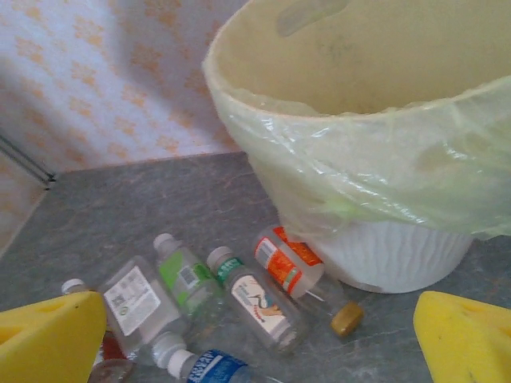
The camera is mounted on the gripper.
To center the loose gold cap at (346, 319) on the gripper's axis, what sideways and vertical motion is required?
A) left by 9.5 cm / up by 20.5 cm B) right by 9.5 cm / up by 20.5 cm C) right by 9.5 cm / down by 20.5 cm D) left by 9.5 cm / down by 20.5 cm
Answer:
C
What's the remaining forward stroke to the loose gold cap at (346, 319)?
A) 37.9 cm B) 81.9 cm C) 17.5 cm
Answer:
C
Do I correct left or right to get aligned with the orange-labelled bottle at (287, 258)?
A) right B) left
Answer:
A
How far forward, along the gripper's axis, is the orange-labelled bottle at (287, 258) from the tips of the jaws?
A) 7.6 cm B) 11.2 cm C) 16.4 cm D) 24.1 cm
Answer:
D
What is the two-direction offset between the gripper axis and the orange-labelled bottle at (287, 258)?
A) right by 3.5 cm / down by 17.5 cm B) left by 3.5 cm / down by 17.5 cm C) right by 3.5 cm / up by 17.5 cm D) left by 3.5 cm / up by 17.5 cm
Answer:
A
